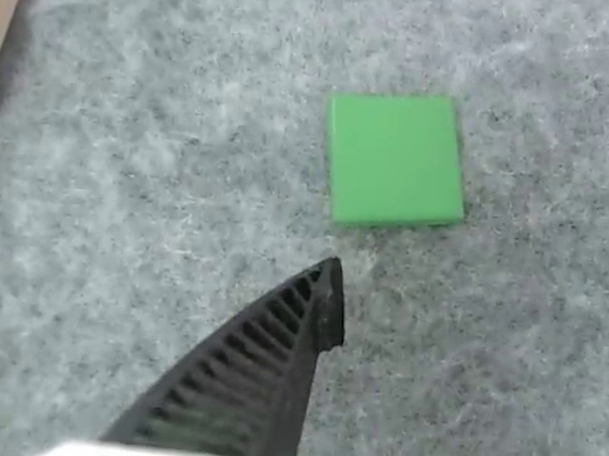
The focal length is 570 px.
Is the green square at (x=395, y=159)'s width bigger than 62 millimeters?
No.

